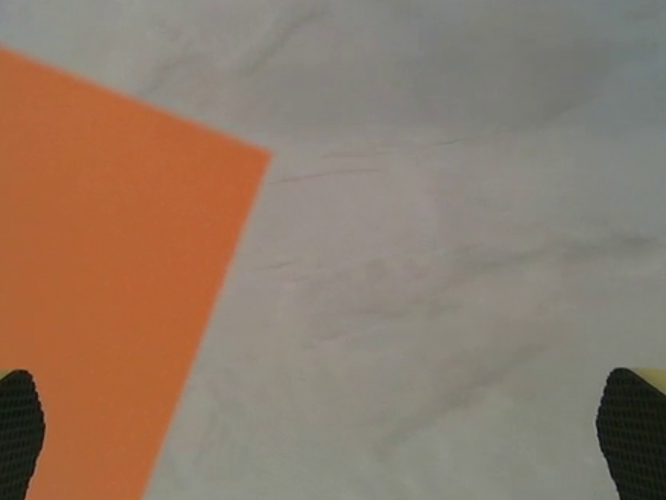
**Determine the left-right offset of the thin bright orange paper sheet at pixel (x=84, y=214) from the fingertips. In cm, please. Leave out the unit. Count left as positive.**
+10.3

**Along the gripper's pointing direction, how far is the fingertip plane from the thin bright orange paper sheet? In cm, please. Leave out the unit.**
16.4

